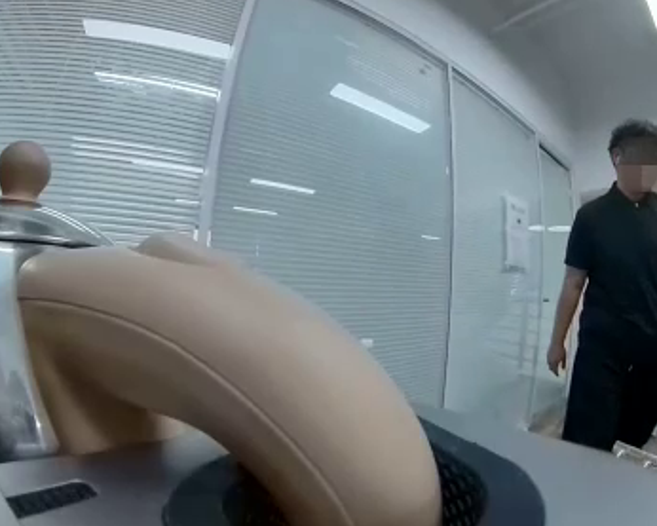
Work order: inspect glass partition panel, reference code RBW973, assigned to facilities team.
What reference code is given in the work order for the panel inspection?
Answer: RBW973
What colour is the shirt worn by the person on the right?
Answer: The shirt is black.
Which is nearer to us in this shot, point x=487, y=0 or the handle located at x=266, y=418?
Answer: The handle located at x=266, y=418.
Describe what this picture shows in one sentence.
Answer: A large, curved beige handle-like part fills the foreground near a shiny metallic rim and a rounded brown knob, with glass partitions, blinds and a person in dark clothes behind it.
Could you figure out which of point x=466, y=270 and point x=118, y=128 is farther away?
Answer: Point x=466, y=270.
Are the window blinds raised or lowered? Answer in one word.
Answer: Lowered
